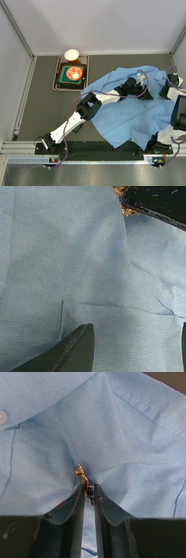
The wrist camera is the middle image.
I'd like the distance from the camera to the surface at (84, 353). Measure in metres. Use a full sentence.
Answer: Relative to the camera, the surface at (84, 353) sits at a depth of 0.122 metres.
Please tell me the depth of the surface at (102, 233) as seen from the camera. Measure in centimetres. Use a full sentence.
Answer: The camera sees the surface at (102, 233) at a depth of 16.5 centimetres.
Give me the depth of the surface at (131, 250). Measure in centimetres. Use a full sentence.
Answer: The z-distance from the camera to the surface at (131, 250) is 17.8 centimetres.
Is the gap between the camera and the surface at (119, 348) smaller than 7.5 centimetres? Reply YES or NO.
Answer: NO
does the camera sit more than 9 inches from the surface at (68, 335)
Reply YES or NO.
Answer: NO
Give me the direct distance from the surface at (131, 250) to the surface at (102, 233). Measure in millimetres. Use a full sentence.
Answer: As the crow flies, the surface at (131, 250) to the surface at (102, 233) is 22 millimetres.
